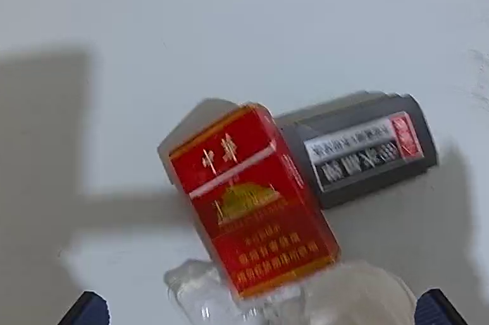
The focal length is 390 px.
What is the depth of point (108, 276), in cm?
20.5
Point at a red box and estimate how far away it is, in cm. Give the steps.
Pixel: (269, 232)
Edge pixels: (212, 124), (292, 280)
Apparent span = sqrt((292 - 212)**2 + (280 - 124)**2) = 175 px
Physical span ~ 8.6 cm
Distance = focal length * physical span / apparent span = 390 * 8.6 / 175 = 19.2 cm
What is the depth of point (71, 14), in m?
0.22
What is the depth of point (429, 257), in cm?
23.3
